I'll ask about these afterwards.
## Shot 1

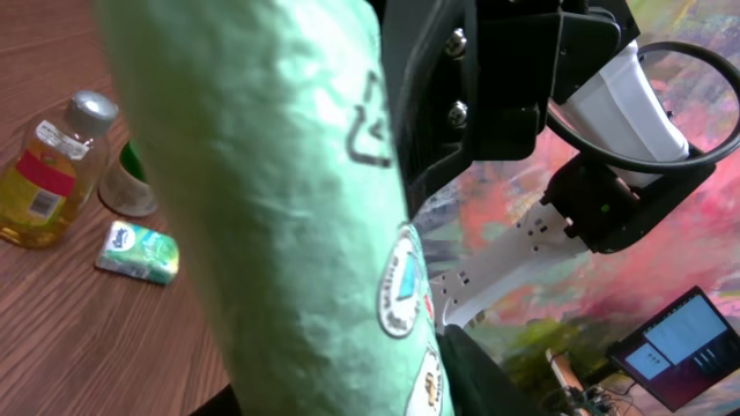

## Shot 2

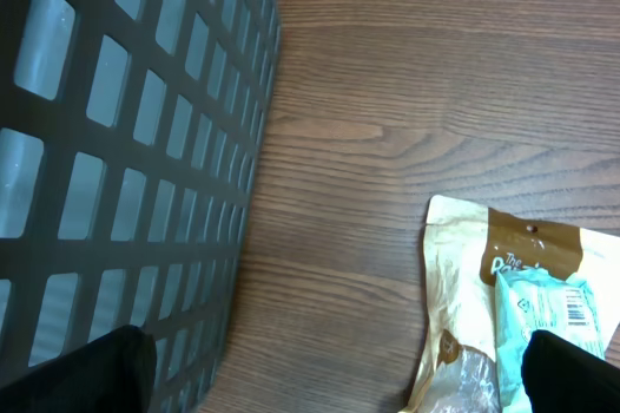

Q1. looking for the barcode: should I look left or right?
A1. Right.

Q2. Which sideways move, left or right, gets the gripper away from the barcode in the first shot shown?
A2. Right.

